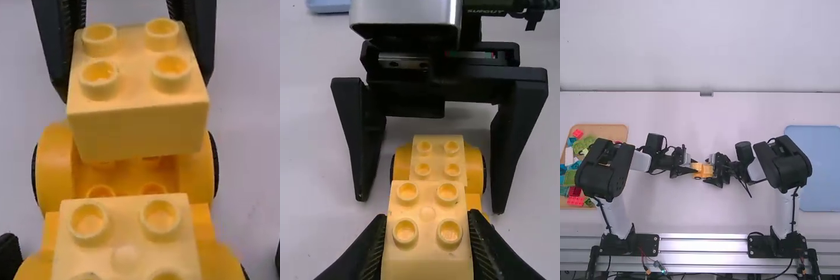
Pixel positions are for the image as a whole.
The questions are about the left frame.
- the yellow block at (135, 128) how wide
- The yellow block at (135, 128): about 3.2 centimetres.
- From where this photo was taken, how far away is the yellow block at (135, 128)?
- Close to 7.0 centimetres.
